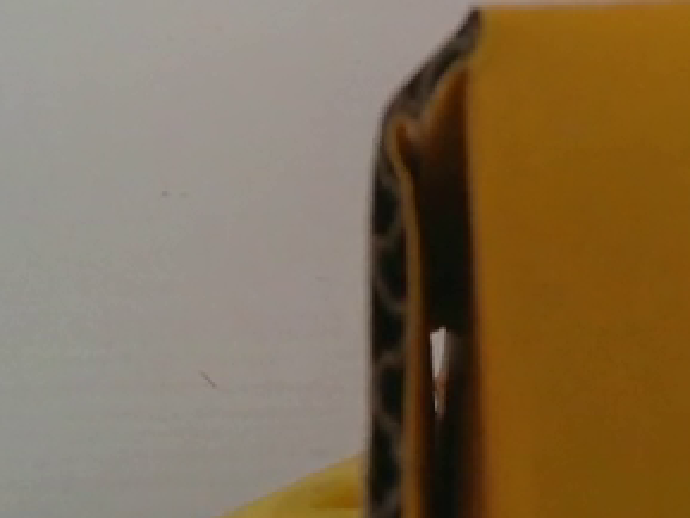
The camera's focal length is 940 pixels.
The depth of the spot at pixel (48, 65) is 23 centimetres.
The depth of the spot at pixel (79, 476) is 20 centimetres.
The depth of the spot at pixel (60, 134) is 22 centimetres.
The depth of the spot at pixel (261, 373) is 21 centimetres.
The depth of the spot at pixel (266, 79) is 23 centimetres.
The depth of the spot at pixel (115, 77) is 23 centimetres.
